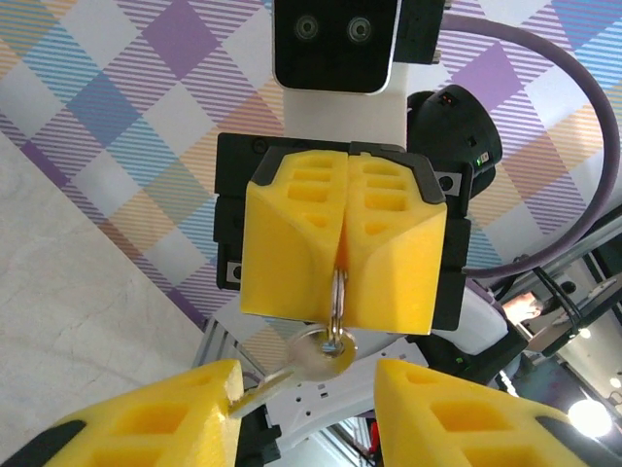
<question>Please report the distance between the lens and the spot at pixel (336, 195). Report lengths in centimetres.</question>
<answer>9.3 cm</answer>
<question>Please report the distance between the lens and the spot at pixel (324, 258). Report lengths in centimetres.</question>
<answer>7.3 cm</answer>
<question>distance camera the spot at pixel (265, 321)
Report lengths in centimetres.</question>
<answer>75.7 cm</answer>
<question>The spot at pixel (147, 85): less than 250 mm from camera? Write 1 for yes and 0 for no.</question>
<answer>0</answer>
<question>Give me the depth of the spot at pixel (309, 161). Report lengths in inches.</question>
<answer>4.5 in</answer>
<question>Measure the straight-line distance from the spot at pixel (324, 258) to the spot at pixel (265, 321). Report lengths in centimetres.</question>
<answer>70.9 cm</answer>
